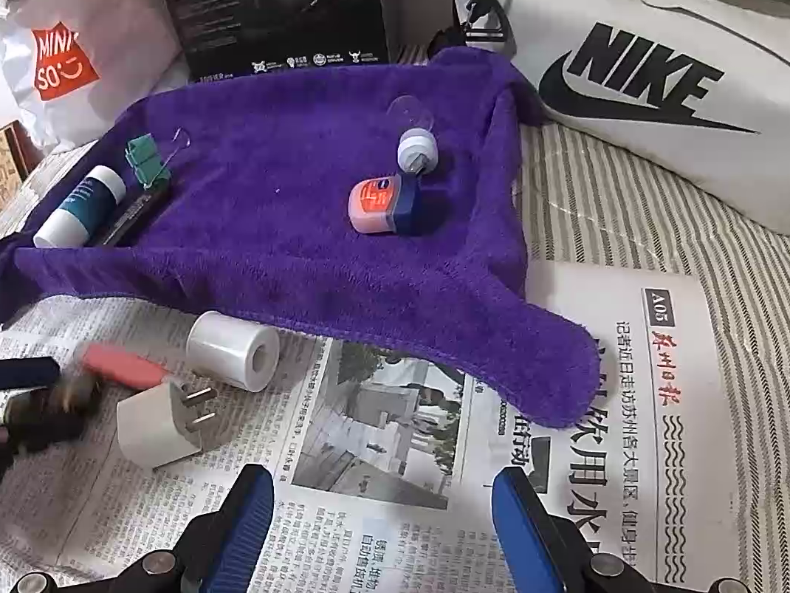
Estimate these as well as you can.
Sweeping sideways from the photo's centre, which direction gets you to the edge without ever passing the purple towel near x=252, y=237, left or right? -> right
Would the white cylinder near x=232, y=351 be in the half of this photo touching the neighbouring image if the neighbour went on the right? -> no
